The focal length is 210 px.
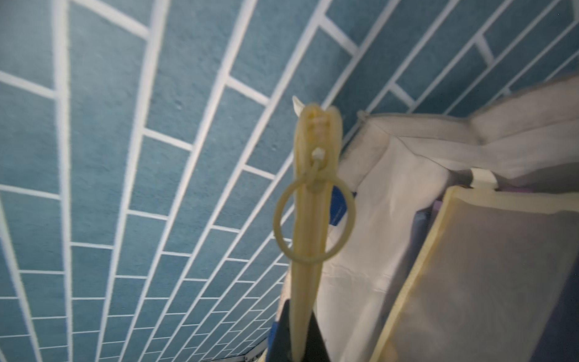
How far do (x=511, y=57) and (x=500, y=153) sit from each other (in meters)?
0.12

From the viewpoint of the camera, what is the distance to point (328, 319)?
0.21 metres

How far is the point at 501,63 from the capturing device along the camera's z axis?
0.19m

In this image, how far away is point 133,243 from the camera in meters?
0.23

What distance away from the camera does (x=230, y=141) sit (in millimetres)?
179

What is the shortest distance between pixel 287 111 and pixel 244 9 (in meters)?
0.07

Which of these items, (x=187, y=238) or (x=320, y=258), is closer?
(x=320, y=258)

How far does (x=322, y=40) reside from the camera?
146mm

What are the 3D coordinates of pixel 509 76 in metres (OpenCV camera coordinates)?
(0.214, -0.094, 0.202)

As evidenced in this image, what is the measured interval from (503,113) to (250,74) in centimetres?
14.7

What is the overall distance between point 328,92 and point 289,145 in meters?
0.05

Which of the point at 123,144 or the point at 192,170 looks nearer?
the point at 123,144

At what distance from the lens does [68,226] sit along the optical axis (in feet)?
0.64

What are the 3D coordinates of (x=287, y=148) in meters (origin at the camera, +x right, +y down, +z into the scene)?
(-0.002, -0.028, 0.195)

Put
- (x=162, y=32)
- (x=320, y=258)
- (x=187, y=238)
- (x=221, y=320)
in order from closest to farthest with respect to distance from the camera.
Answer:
(x=320, y=258) < (x=162, y=32) < (x=187, y=238) < (x=221, y=320)

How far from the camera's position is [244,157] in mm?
191

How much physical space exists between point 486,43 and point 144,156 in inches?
11.63

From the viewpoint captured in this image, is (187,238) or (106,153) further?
(187,238)

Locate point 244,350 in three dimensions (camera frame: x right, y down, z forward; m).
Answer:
(-0.137, 0.487, 0.626)

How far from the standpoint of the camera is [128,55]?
0.419ft

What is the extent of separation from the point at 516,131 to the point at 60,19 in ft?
0.81

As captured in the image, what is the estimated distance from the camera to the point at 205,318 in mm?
406

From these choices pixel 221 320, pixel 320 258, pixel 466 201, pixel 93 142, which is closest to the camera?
pixel 320 258
